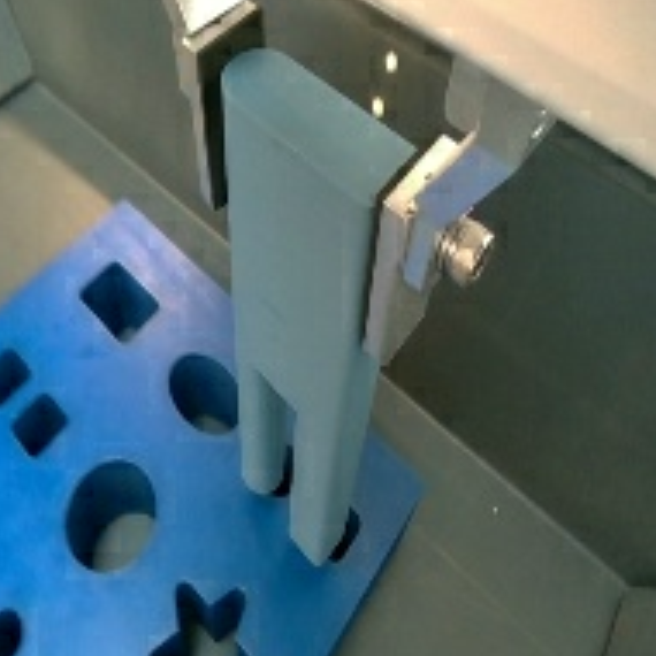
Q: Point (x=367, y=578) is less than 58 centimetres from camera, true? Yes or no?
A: Yes.
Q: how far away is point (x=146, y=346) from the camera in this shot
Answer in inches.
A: 11.3
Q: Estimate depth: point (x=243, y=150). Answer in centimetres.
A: 13.3
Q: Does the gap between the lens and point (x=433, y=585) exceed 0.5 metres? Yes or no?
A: No.
